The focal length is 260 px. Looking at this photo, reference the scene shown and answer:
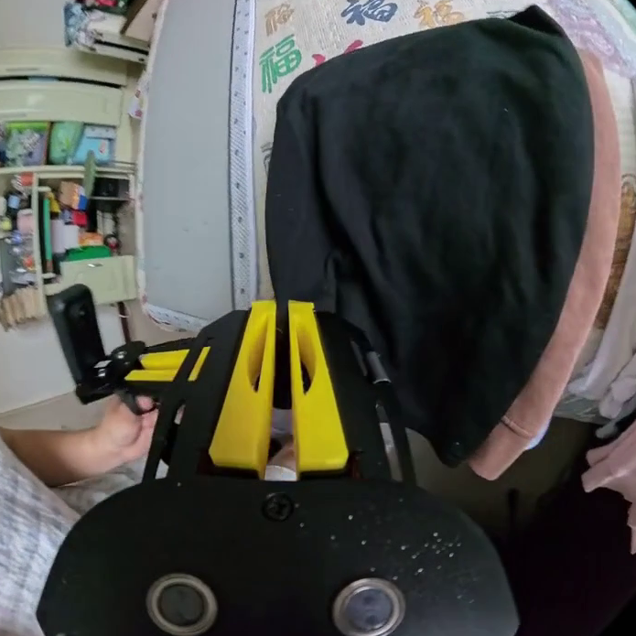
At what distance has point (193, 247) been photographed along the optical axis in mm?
475

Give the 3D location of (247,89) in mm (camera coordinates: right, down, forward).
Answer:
(-103, -377, 311)

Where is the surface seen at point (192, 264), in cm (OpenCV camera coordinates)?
(-26.2, -11.2, 49.1)

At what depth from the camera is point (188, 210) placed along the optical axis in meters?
0.456

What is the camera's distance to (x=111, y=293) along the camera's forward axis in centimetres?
172.1

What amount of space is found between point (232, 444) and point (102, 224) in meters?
2.859

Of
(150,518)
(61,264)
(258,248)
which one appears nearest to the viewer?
(150,518)

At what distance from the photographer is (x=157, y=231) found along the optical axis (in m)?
0.554

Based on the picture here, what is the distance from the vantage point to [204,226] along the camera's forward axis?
1.438 ft

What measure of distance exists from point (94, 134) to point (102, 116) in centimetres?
17.6

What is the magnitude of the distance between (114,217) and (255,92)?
2.627 meters

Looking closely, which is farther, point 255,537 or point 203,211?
point 203,211

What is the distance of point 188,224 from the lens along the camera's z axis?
46.5 cm

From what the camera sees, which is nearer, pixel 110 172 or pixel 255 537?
pixel 255 537

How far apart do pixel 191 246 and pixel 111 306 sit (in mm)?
2360

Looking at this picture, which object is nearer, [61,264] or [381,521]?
[381,521]

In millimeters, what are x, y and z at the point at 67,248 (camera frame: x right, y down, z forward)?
(-2111, -588, 1458)

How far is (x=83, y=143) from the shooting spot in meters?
1.246

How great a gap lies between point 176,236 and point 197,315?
0.189 metres

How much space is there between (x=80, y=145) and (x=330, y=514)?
271.6 centimetres

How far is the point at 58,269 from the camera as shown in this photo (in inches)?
54.38

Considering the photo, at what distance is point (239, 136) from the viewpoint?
13.45 inches

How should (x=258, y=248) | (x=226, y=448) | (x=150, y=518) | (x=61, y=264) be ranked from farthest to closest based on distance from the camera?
(x=61, y=264)
(x=258, y=248)
(x=226, y=448)
(x=150, y=518)
